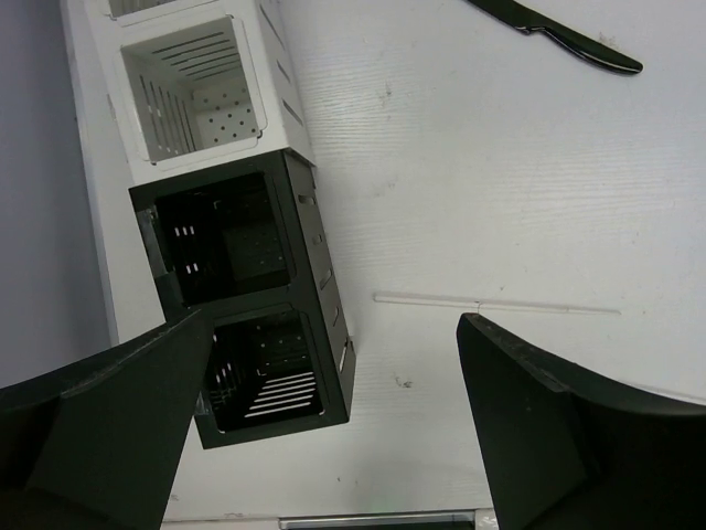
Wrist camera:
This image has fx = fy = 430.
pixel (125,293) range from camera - 426 millimeters
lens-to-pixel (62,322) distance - 404 millimeters
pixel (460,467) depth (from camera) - 431 millimeters
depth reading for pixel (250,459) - 442 millimeters
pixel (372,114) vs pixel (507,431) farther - Pixel (372,114)
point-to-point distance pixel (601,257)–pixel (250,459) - 396 millimeters
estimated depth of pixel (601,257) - 396 millimeters
